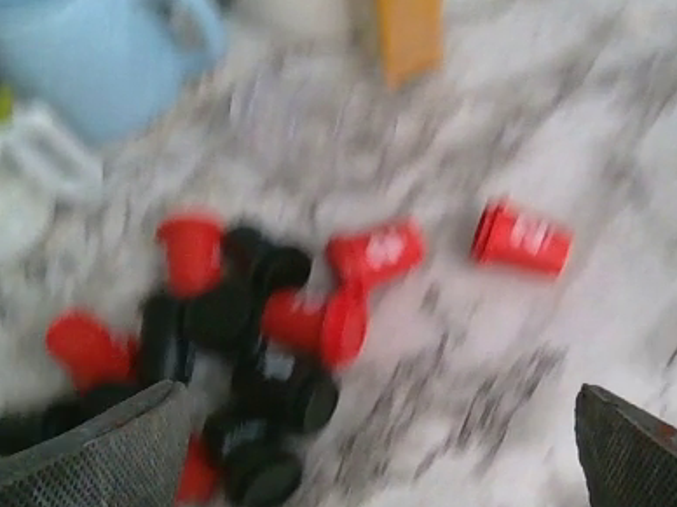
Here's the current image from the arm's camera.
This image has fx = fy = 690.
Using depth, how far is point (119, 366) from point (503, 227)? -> 19.1 centimeters
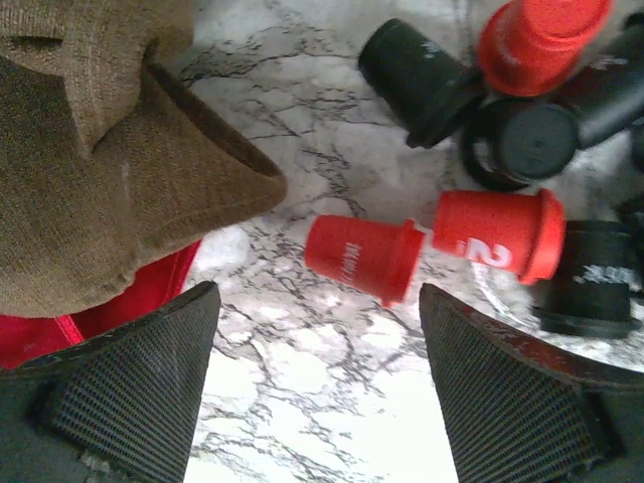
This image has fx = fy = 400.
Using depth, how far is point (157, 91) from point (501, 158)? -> 12.9 centimeters
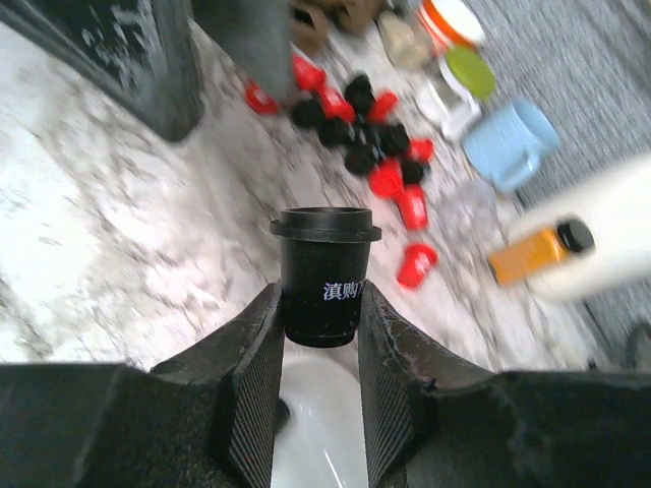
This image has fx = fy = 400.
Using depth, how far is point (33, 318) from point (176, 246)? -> 10.4 centimeters
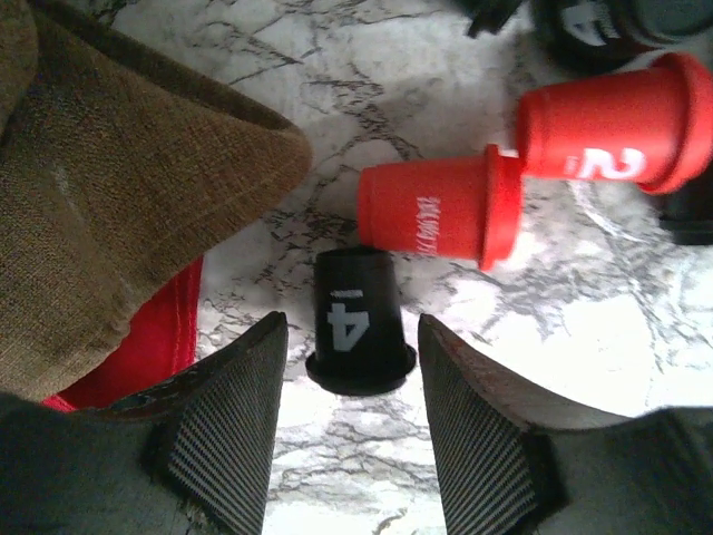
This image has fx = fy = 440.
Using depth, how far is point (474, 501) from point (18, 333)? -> 14.1 centimeters
